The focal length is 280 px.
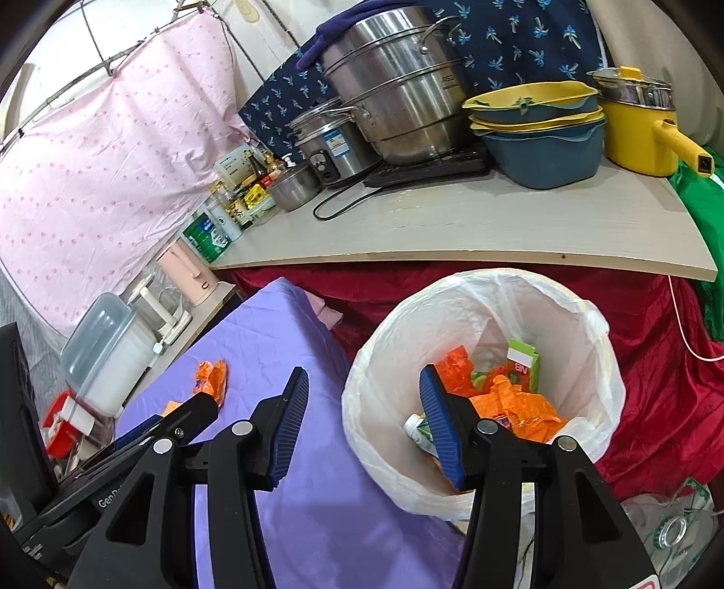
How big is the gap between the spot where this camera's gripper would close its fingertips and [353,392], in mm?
145

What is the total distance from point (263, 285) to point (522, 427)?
796mm

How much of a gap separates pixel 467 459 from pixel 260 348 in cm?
43.7

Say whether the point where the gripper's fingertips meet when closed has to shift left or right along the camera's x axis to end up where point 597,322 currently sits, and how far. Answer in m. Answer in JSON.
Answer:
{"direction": "right", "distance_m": 0.201}

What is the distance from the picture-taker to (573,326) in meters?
0.216

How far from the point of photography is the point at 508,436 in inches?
2.69

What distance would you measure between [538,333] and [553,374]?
0.055 metres

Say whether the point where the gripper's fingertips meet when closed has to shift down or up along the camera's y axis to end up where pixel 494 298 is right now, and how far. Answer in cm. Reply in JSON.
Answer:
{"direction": "up", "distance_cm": 4.4}

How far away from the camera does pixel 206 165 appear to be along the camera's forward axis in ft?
3.389

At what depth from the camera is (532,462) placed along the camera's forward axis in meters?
0.062

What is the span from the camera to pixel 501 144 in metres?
0.320

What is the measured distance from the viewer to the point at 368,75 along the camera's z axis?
38.1cm

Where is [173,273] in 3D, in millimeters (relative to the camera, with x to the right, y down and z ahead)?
(-682, -112, 837)

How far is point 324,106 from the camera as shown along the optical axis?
2.061 feet

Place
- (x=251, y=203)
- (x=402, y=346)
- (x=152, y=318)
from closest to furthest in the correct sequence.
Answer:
(x=402, y=346)
(x=152, y=318)
(x=251, y=203)

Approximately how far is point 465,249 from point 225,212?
3.361 ft

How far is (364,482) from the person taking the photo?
8.76 inches

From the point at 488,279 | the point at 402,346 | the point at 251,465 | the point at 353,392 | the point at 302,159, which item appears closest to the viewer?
the point at 251,465

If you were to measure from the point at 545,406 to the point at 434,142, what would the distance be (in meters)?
0.473

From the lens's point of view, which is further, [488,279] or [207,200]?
[207,200]

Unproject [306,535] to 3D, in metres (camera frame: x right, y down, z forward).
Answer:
(-0.055, 0.219, 0.196)

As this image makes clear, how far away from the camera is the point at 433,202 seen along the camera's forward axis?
17.78 inches

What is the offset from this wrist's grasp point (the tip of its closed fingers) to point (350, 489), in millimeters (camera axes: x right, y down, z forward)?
(-14, 136, 92)

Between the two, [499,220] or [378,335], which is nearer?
[378,335]

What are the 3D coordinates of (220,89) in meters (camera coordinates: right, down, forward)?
(-0.668, -0.996, 0.886)

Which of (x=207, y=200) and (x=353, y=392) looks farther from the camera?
(x=207, y=200)

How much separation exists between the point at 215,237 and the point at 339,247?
2.522ft
